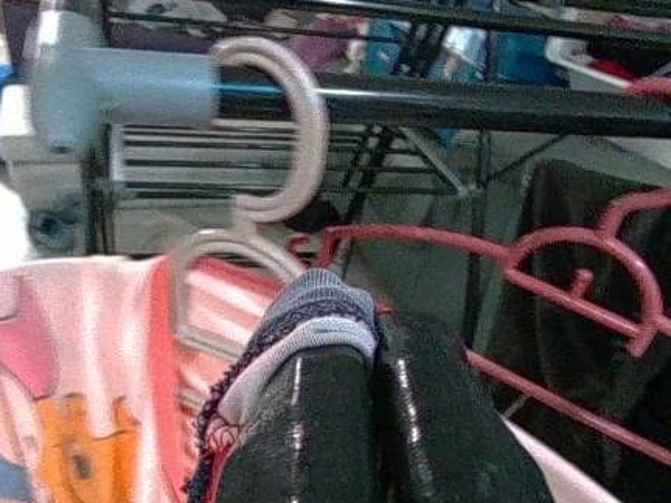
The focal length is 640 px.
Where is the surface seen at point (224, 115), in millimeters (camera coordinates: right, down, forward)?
(-39, -48, 225)

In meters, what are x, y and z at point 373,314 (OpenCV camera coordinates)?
(0.005, 0.009, 0.091)

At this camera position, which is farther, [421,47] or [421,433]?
[421,47]

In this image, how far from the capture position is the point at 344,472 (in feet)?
0.20

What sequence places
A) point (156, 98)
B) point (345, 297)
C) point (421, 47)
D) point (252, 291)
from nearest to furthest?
point (345, 297)
point (156, 98)
point (252, 291)
point (421, 47)

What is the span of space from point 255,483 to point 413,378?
0.90 inches

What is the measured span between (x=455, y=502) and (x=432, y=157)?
0.93 meters

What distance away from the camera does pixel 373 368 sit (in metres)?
0.08

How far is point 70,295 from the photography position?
32.9 centimetres

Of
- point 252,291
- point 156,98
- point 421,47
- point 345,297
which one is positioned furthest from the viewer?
point 421,47

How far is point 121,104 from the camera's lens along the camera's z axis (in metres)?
0.21

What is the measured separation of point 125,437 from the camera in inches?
12.68

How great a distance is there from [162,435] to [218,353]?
5.6 centimetres

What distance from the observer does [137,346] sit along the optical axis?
0.31 m

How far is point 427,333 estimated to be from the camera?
3.30 inches

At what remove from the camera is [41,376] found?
334 millimetres

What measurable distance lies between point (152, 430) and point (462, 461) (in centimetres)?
27.2

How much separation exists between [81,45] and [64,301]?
0.538 feet

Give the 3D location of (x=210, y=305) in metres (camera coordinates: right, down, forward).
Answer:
(-0.057, 0.025, 0.283)

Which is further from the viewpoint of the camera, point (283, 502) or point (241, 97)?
point (241, 97)

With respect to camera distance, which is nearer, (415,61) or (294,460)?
(294,460)

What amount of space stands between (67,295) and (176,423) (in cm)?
9.3

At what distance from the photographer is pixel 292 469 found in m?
0.06
